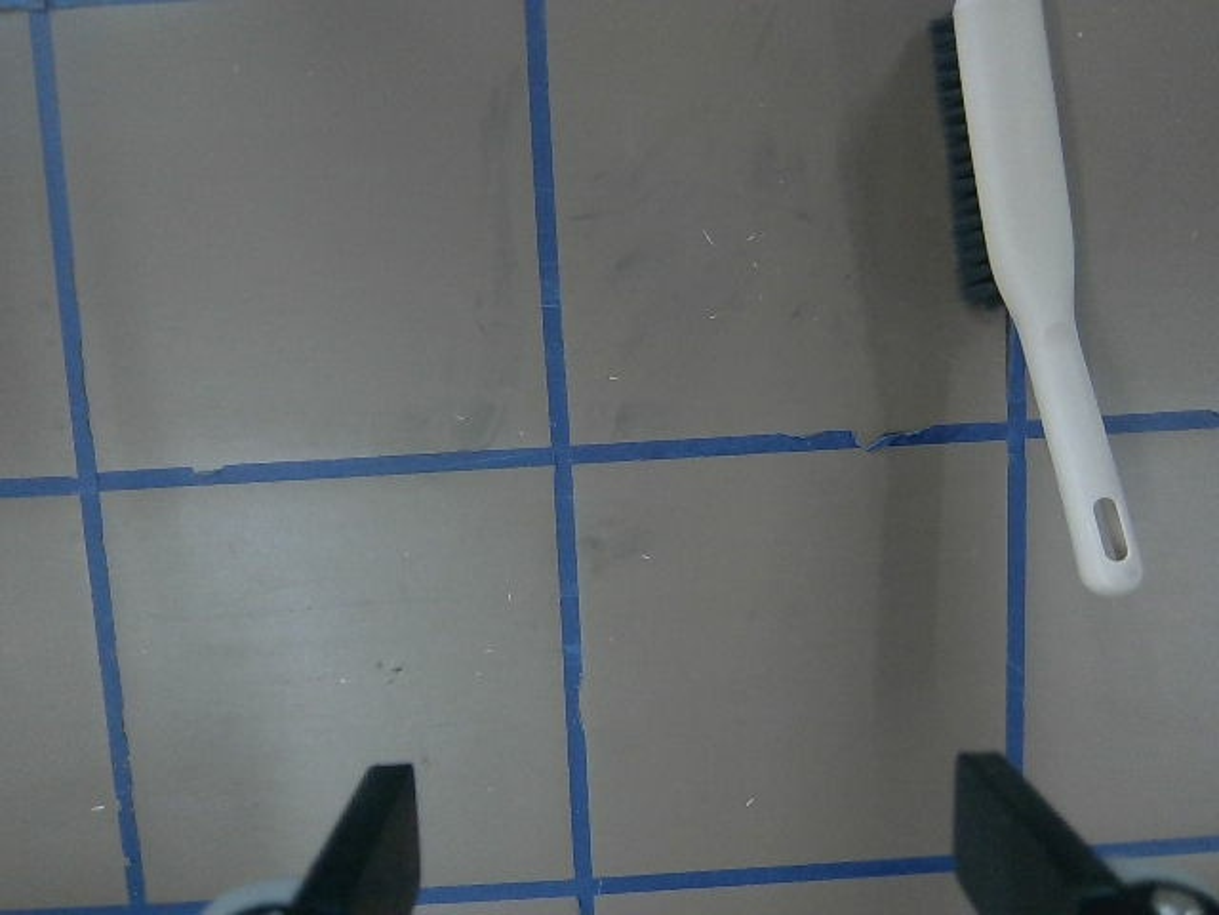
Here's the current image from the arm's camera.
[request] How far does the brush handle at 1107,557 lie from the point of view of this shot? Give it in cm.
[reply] about 38.1 cm
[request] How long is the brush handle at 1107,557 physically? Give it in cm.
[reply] about 12.2 cm
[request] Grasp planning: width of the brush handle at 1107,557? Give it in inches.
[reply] about 0.9 in
